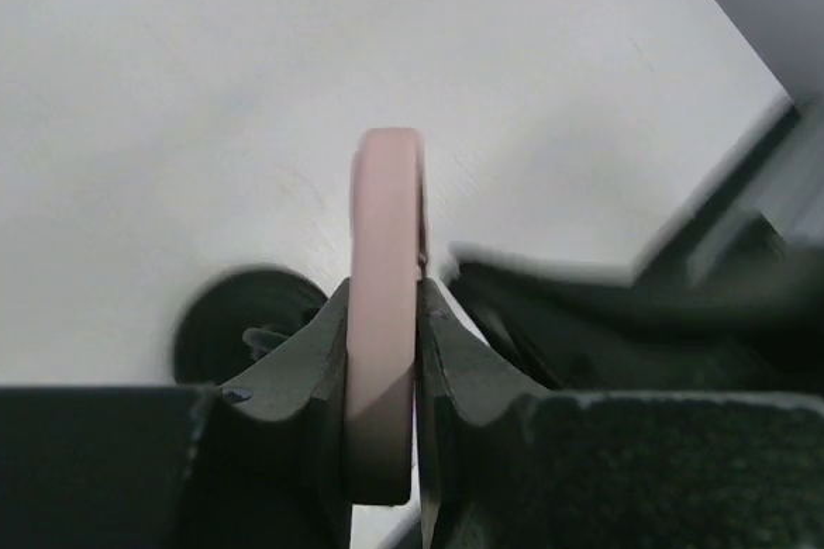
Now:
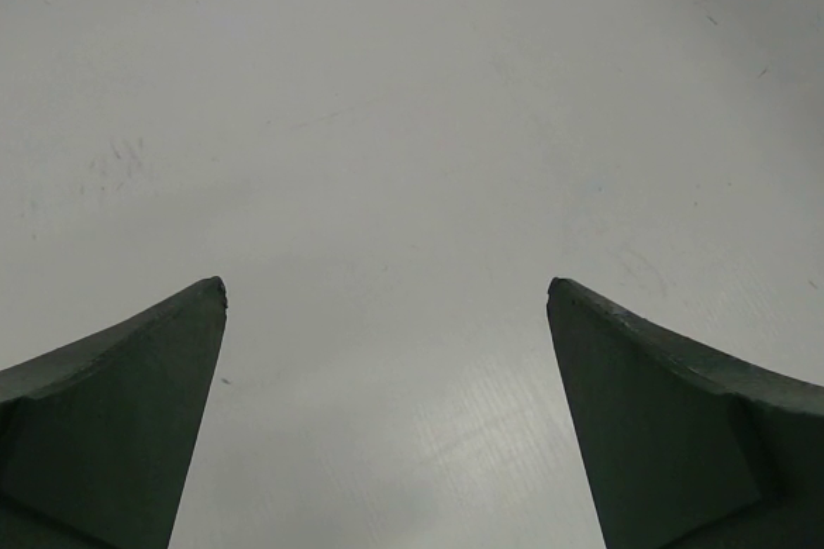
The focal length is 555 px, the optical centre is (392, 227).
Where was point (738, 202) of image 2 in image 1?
[442, 89]
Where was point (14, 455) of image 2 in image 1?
on the gripper
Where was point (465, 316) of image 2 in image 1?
[155, 266]
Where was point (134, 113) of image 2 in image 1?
out of view
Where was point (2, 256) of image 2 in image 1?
out of view
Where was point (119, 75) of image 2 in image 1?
out of view
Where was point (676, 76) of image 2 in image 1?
out of view
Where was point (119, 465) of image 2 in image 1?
on the gripper
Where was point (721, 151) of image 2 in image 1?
[425, 35]
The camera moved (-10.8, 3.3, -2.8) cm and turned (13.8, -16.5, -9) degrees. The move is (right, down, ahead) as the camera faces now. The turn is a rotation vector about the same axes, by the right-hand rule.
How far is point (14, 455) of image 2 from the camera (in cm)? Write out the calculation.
Same point in image 1: it moves with the camera, so can't triangulate
Depth by eye: about 6.6 cm
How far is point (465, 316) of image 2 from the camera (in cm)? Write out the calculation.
Same point in image 1: (155, 266)
Lens distortion: small
Without the rotation = (155, 266) rotated by (-13.8, 16.5, 9) degrees = (309, 372)
Shift in x = 309 - 465 = -156 px
Pixels from centre = 309 - 392 = -83 px
Depth = (focal length * move right - pixels from centre * move ahead) / shift = (555 * (-10.8) - (-83) * (-2.8)) / (-156) = (-5994 - 232.4) / (-156) = -6226.4 / (-156) = 39.9 cm
